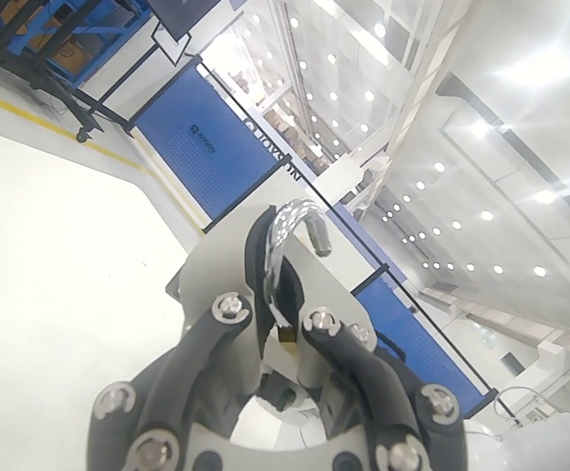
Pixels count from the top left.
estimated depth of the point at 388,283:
121 in
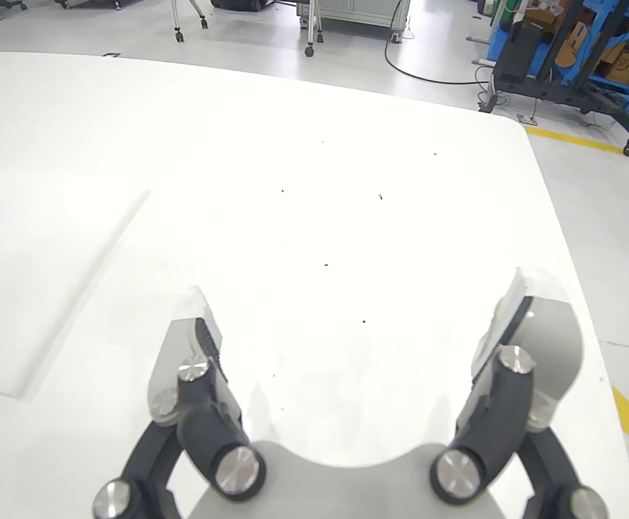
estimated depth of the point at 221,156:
13 in
